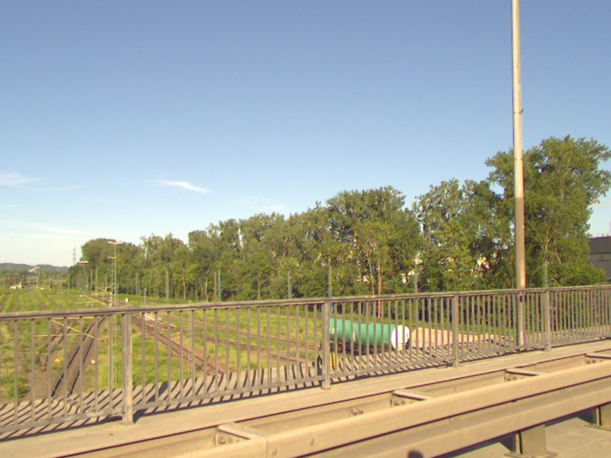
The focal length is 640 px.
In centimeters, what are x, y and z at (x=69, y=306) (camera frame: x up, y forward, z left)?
(-61, 499, 191)

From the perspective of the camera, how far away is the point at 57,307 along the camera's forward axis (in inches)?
195

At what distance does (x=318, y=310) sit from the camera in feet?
23.1

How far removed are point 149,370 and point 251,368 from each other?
1096 cm

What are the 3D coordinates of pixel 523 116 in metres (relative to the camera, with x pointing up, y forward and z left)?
(1.73, 10.83, -3.50)

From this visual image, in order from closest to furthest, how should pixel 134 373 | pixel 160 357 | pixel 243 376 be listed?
pixel 134 373 < pixel 243 376 < pixel 160 357

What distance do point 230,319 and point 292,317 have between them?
79cm

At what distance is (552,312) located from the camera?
1053cm

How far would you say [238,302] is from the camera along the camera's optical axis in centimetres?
626

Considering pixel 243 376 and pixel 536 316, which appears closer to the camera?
pixel 536 316

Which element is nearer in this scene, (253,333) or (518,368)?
(253,333)

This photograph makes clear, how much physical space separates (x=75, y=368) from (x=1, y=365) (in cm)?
869

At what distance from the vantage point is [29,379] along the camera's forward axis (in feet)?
193

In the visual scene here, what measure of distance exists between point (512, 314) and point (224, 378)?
54985mm

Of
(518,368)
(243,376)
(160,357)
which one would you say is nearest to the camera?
(518,368)

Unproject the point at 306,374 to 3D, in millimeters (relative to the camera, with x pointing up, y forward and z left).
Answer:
(-13849, 62936, 14)

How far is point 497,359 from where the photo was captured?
30.5 feet

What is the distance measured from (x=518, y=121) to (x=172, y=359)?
219 feet

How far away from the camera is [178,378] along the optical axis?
57.1m

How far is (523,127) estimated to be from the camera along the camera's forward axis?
1080 cm

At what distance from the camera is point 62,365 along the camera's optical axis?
69.0 m

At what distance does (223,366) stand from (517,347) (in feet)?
202

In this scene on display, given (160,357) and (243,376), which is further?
(160,357)
